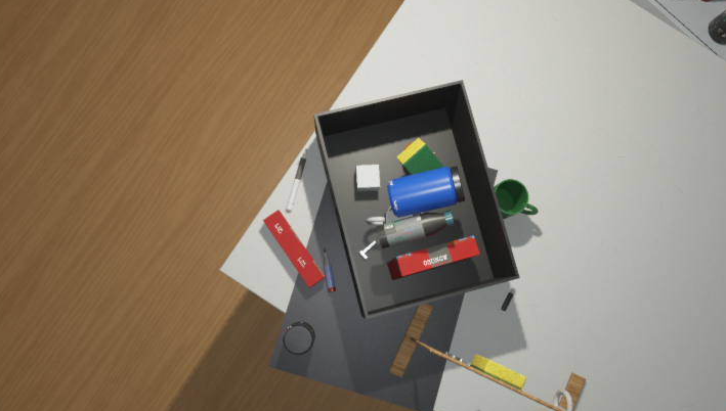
distance from camera to the marker near [329, 273]: 1.31 m
camera-nearest of the spot at [329, 89] and the box near [432, 258]: the box near [432, 258]
camera range to the sponge near [419, 158]: 1.25 m
the spot at [590, 69] camera distance: 1.43 m
the block near [368, 178] depth from viewpoint: 1.31 m
range to the spot at [354, 211]: 1.35 m
the spot at [473, 255] distance from viewpoint: 1.26 m
